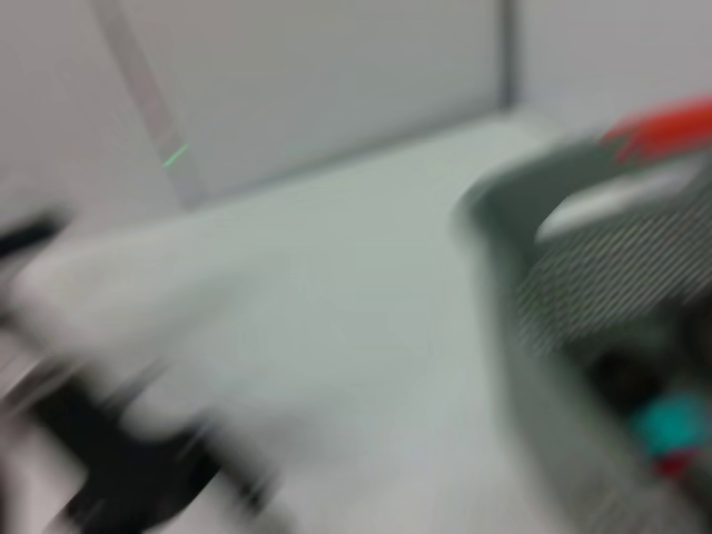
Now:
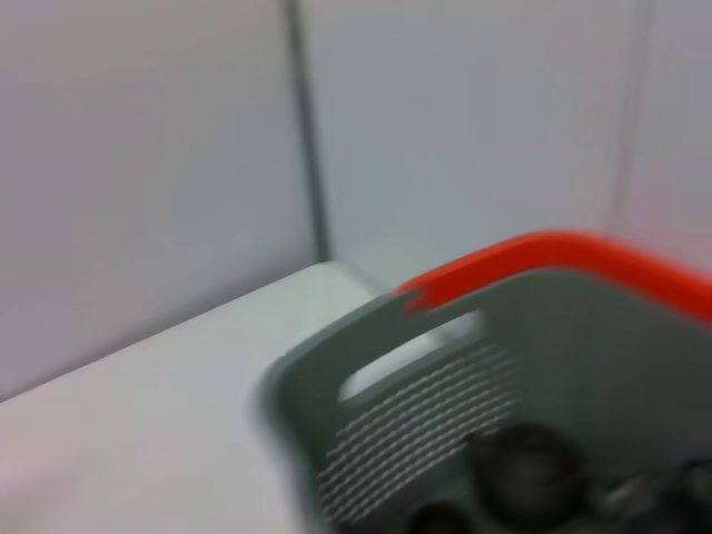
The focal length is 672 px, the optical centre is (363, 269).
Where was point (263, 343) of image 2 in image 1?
[443, 187]
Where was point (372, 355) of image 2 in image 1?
[579, 194]
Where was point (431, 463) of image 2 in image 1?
[619, 318]
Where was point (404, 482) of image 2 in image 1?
[587, 333]
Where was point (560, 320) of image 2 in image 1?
out of view
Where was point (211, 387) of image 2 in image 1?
[391, 224]
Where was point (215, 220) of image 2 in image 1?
[405, 55]
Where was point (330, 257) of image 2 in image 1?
[517, 103]
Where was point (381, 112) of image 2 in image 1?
out of view
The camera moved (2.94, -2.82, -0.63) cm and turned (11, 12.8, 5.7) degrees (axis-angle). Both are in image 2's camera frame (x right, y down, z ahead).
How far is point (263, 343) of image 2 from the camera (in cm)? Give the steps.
Same point in image 1: (443, 187)
Lens distortion: small
With the camera's turn undone = (443, 187) rotated by (-11, -12.8, -5.7) degrees = (290, 317)
Disparity in x = 290 - 263 = 27 px
Pixels from centre = 290 - 363 = -73 px
Depth = (focal length * move right - pixels from centre * move ahead) / disparity = (672 * 2.94 - (-73) * (-0.63)) / 27 = (1975.68 - 45.99) / 27 = 1929.69 / 27 = 71.5 cm
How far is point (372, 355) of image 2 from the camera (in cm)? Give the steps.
Same point in image 1: (579, 194)
Lens distortion: small
With the camera's turn undone = (579, 194) rotated by (-11, -12.8, -5.7) degrees = (419, 311)
Disparity in x = 419 - 372 = 47 px
Pixels from centre = 419 - 363 = 56 px
Depth = (focal length * move right - pixels from centre * move ahead) / disparity = (672 * 2.94 - 56 * (-0.63)) / 47 = (1975.68 - (-35.28)) / 47 = 2010.96 / 47 = 42.8 cm
